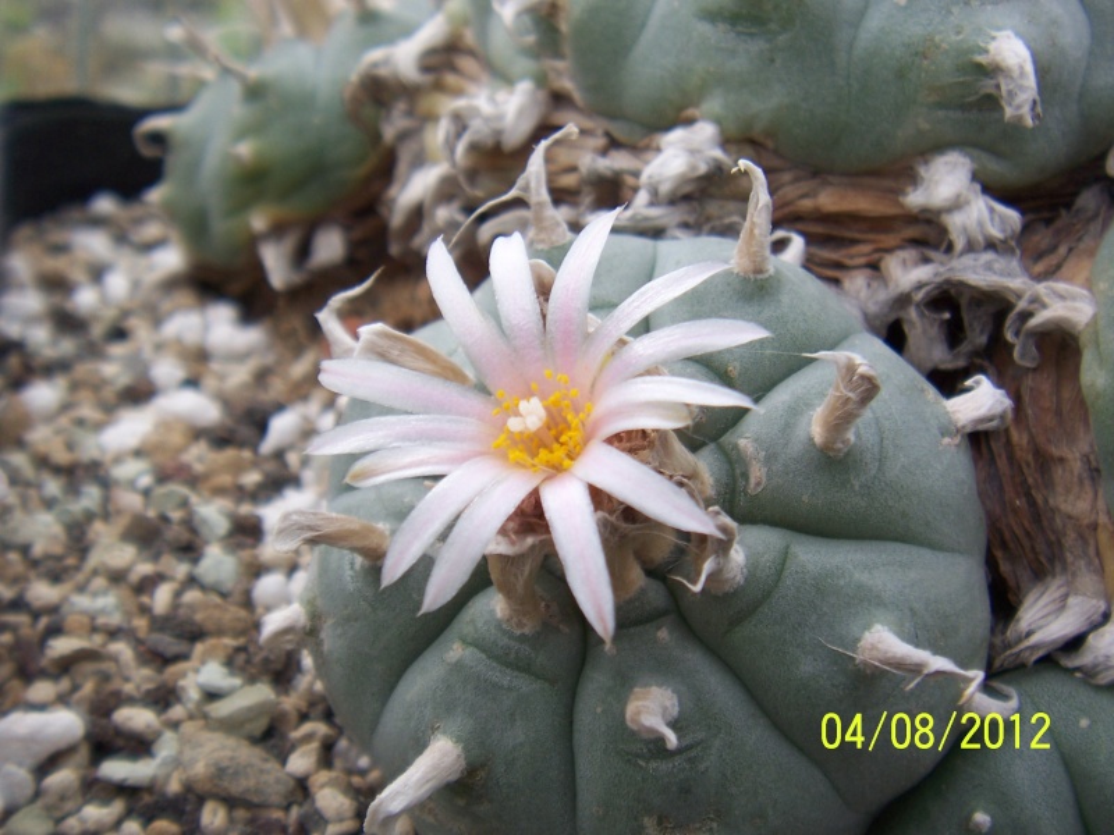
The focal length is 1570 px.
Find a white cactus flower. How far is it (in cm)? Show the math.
Location: (535, 416)
Opposite edges: (351, 483), (752, 324)
Span in pixels = √((752 − 351)² + (483 − 324)²) = 431 px
Real span ≈ 2.2 cm
Depth = focal length × real span / span in pixels = 1570 × 2.2 / 431 = 8.0 cm
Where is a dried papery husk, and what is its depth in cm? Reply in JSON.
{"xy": [332, 533], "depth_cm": 8.4}
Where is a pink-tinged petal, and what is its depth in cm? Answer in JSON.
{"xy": [401, 433], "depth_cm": 8.1}
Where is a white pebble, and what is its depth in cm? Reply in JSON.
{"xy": [188, 407], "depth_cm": 13.8}
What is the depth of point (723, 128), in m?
0.103
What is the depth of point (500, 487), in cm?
7.7
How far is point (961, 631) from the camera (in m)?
0.088
